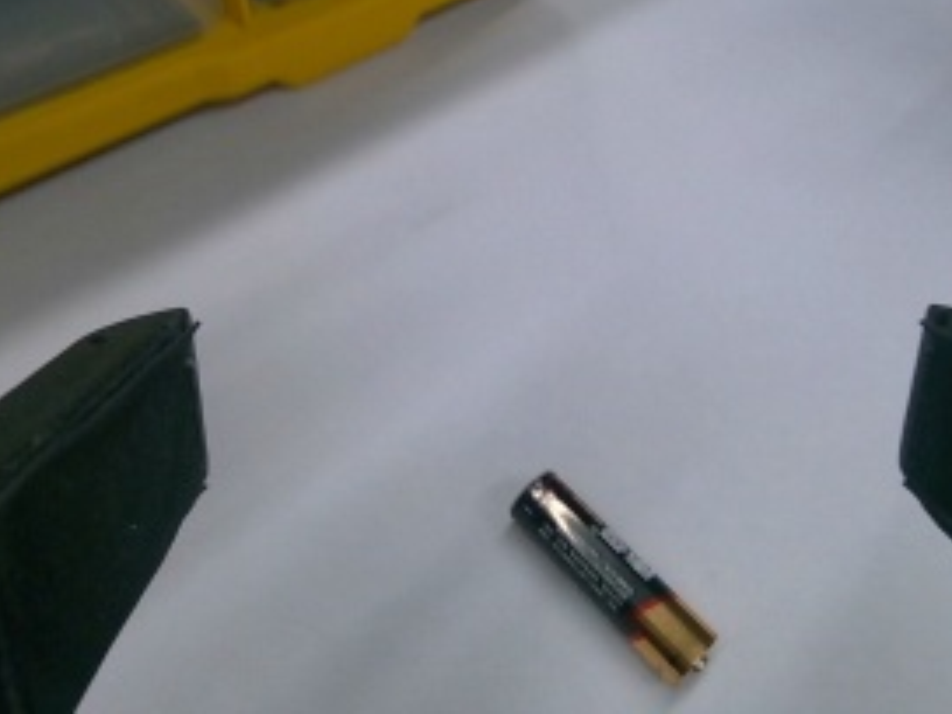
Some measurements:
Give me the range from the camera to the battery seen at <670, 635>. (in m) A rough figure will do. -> 0.15 m
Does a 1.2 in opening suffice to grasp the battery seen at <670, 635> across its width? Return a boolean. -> true
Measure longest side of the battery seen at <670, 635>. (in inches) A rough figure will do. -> 2 in
